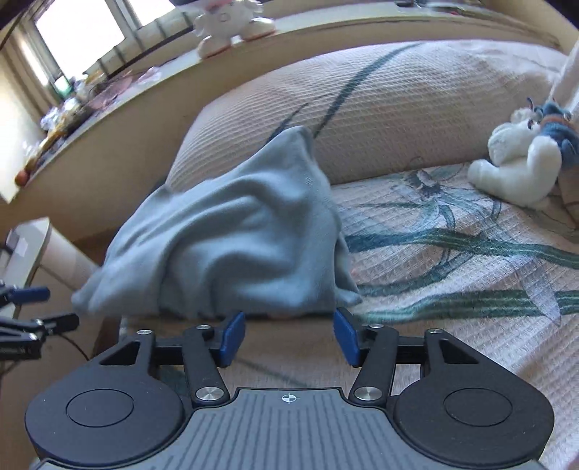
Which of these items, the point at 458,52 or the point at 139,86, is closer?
the point at 458,52

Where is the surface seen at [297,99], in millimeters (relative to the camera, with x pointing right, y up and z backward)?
(9, 192, -319)

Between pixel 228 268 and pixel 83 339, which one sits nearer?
pixel 228 268

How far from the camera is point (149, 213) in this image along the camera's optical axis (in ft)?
0.960

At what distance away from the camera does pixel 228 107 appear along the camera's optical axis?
1.242 feet

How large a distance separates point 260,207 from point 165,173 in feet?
2.306

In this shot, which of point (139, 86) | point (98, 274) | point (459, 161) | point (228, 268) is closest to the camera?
point (228, 268)

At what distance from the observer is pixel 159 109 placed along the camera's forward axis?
58.5cm

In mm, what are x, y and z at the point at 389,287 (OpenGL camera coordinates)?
(80, -36, -205)

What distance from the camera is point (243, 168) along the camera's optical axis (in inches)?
10.48

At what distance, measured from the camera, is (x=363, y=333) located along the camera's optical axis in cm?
8.9

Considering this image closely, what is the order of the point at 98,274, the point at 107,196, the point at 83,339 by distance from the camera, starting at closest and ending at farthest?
1. the point at 98,274
2. the point at 83,339
3. the point at 107,196

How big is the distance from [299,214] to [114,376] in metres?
0.169

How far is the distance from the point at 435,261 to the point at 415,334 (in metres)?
0.068

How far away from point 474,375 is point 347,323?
0.055 metres

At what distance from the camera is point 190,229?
0.205m

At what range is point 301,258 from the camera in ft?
0.632

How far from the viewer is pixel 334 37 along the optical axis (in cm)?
43.5

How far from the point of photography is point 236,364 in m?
0.196

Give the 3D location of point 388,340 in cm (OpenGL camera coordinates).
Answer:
(3.2, -3.1, -7.9)

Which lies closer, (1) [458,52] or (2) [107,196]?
(1) [458,52]

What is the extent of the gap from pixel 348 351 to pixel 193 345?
0.053 metres

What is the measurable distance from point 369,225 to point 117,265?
242mm
